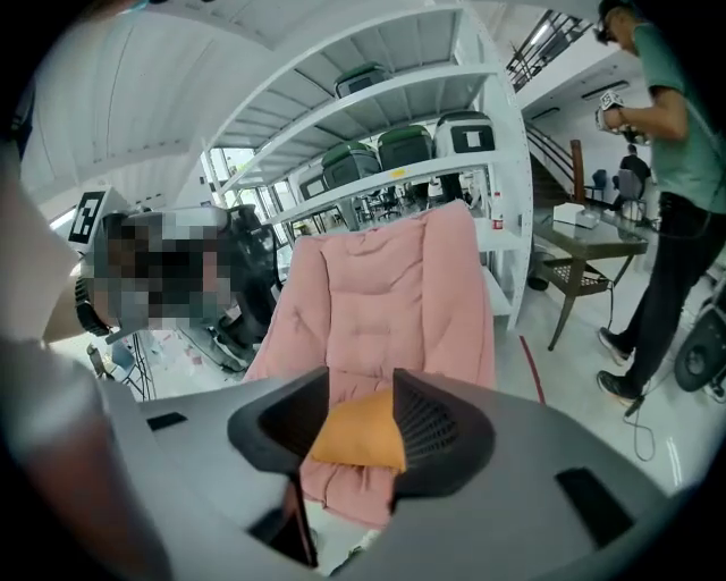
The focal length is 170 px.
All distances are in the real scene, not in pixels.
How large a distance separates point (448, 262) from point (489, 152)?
0.62 meters

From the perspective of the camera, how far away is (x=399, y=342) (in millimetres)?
516

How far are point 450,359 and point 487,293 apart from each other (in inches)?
6.22

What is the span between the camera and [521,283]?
75.1 centimetres

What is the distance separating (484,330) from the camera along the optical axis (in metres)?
0.29

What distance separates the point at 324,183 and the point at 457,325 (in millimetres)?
1162

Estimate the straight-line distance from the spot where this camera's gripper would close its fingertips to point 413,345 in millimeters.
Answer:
433

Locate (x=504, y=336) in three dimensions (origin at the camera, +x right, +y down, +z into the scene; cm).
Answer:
(88.8, 31.3, 88.2)

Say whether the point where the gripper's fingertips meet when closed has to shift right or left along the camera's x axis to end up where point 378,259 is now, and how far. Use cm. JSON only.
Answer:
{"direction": "right", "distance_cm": 5.3}

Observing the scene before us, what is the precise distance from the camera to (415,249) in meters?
0.50

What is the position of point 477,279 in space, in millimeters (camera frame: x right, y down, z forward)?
(244, -16, 329)

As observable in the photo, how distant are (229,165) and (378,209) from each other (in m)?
4.25

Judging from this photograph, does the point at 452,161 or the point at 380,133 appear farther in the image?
the point at 380,133

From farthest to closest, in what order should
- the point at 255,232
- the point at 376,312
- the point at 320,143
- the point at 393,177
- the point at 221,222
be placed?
the point at 320,143, the point at 255,232, the point at 393,177, the point at 376,312, the point at 221,222

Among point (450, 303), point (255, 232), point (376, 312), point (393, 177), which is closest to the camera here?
point (450, 303)

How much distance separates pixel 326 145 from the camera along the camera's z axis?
1.09 m

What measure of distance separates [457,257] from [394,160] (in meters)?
0.73

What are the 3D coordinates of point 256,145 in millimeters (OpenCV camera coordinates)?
(-1073, -1422, 1259)

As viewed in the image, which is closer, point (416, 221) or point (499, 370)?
point (416, 221)

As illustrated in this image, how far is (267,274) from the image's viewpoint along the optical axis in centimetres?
101.5

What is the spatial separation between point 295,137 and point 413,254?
3.337 feet

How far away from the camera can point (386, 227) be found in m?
0.53

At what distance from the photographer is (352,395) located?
1.620ft

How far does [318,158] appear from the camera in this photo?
1.25 meters

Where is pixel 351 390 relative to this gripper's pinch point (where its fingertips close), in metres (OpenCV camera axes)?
(-0.034, 0.286, 0.401)

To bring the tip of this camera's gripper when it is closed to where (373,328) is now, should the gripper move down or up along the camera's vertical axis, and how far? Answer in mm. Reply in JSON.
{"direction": "down", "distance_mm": 89}
